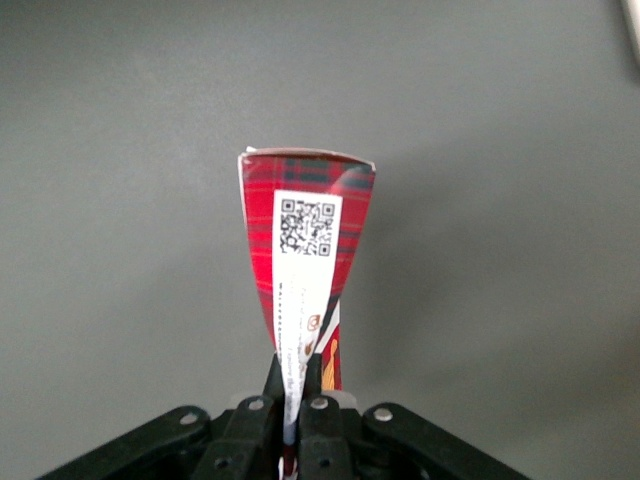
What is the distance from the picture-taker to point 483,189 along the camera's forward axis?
1.211ft

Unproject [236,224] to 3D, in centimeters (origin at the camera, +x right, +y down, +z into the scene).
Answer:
(-8.1, -1.9, 36.4)

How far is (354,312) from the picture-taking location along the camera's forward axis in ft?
1.277

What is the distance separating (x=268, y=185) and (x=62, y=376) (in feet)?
1.317

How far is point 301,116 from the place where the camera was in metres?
0.345

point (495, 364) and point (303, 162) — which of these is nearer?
point (303, 162)

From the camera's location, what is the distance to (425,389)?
1.358 feet

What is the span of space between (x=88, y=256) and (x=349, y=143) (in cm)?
26.5

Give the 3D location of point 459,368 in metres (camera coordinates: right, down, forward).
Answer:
(0.145, 0.131, 0.410)

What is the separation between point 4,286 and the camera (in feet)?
1.191

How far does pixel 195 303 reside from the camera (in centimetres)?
37.8

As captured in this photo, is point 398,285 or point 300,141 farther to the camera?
point 398,285

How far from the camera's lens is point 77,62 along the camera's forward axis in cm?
32.5

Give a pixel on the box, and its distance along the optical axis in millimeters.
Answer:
(306, 250), 108 millimeters

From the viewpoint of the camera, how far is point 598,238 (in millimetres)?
387

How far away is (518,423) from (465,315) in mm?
150

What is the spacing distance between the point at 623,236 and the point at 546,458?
0.865 ft

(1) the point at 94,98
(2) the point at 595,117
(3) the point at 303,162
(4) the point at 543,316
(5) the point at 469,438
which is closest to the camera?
(3) the point at 303,162
